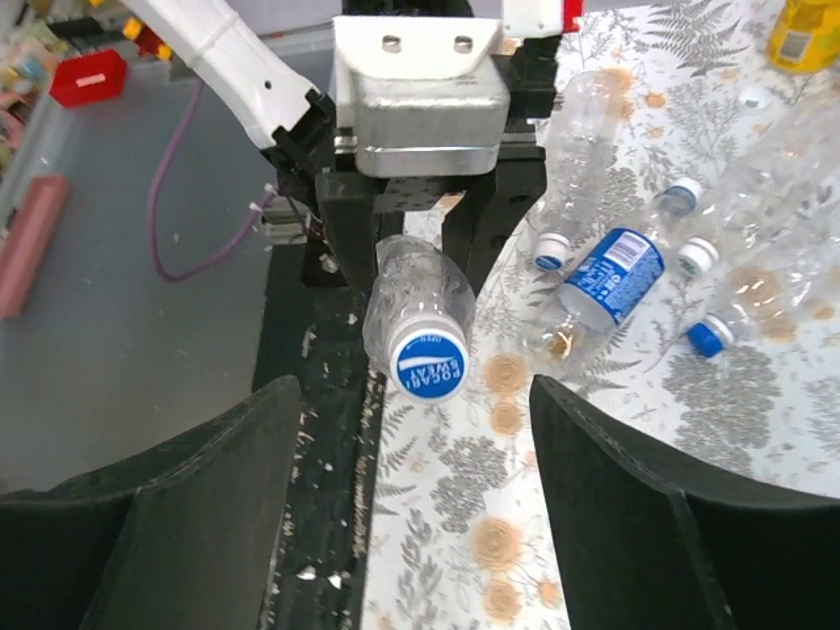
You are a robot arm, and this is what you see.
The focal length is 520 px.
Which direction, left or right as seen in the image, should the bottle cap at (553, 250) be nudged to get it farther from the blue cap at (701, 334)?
Left.
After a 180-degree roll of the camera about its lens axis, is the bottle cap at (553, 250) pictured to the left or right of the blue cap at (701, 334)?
Right.
